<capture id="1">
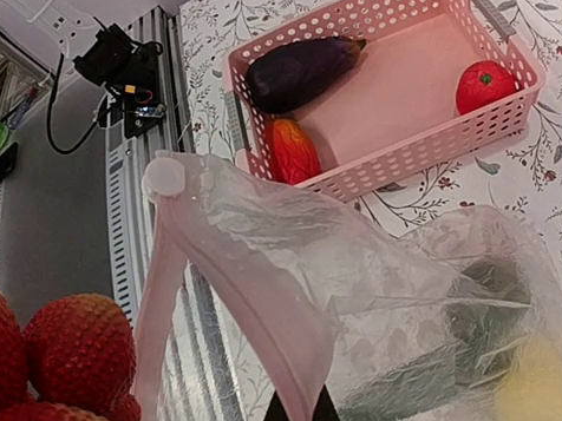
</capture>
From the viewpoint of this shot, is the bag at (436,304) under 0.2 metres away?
no
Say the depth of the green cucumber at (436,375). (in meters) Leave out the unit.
0.257
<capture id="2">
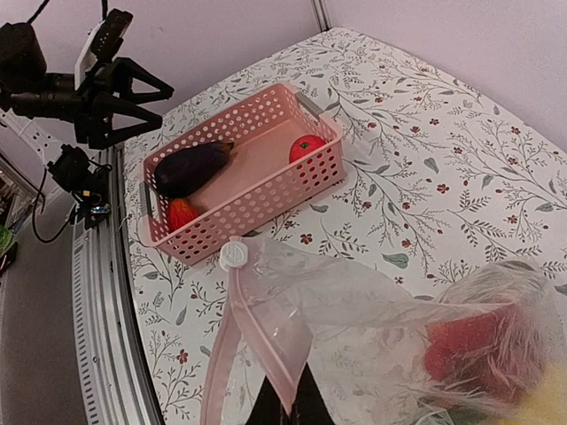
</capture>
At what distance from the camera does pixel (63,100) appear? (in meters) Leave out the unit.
0.258
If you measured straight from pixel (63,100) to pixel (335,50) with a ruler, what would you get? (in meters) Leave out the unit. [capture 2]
0.624
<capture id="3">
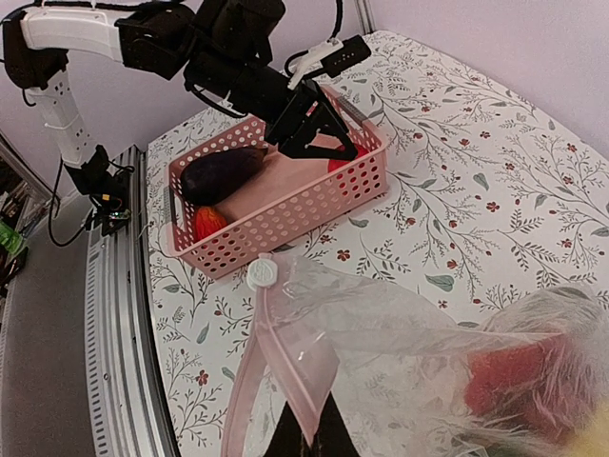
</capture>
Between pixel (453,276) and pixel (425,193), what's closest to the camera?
pixel (453,276)
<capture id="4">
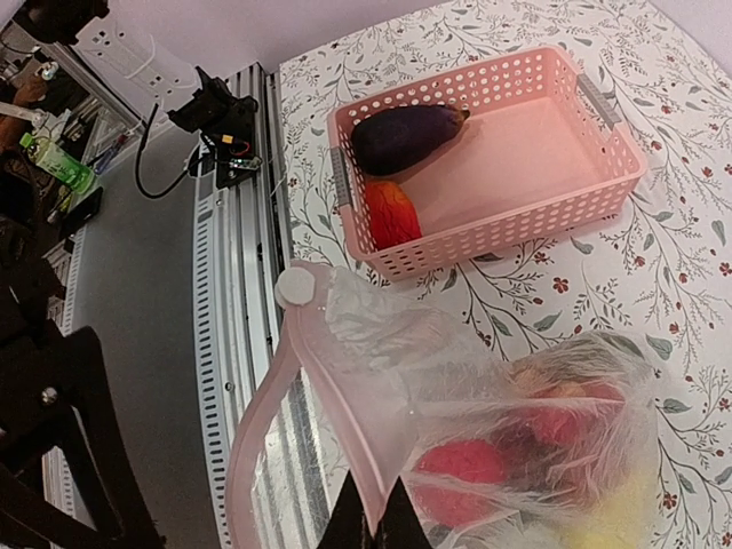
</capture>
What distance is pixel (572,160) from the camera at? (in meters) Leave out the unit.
0.396
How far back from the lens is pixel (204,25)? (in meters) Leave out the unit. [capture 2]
0.676
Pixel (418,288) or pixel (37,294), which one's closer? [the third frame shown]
pixel (418,288)
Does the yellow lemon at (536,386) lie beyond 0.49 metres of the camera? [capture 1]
no
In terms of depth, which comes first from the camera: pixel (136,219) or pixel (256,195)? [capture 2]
pixel (256,195)
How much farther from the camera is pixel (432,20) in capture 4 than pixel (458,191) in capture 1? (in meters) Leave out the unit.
0.212
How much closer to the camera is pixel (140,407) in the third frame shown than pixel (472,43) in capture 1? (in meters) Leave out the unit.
0.064
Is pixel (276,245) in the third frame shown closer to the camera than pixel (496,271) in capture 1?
no
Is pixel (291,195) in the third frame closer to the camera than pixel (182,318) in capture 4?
yes
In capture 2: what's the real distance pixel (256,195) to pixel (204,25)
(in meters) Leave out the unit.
0.586
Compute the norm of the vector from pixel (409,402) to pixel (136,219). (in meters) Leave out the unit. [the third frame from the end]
0.526
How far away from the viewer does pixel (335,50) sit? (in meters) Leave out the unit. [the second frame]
0.675
